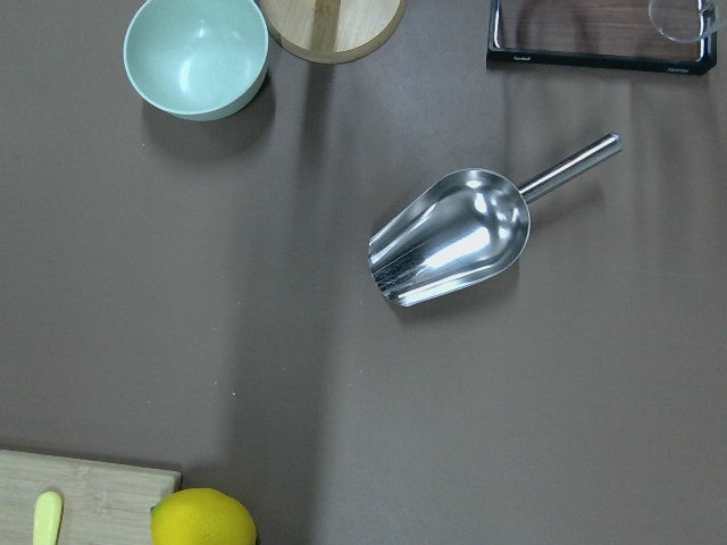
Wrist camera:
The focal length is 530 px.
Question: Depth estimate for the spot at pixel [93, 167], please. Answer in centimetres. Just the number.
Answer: 52.5

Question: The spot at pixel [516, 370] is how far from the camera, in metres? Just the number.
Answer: 0.470

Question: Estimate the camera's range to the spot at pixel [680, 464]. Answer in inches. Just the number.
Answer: 17.7

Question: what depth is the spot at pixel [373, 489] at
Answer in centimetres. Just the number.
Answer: 46.2

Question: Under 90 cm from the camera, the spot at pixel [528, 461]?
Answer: yes

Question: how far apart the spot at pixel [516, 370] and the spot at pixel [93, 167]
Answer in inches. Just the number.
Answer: 17.8

